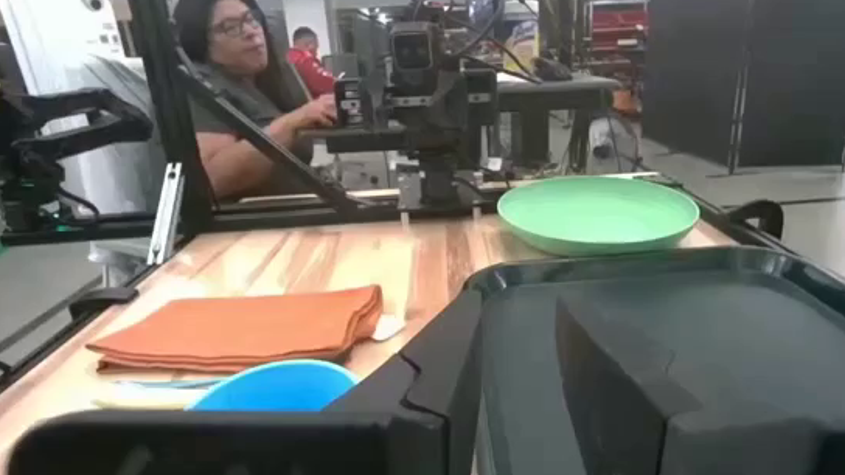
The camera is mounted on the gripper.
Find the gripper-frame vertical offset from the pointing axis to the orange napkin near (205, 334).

down by 19.9 centimeters

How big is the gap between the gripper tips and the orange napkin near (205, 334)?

43.1 centimeters

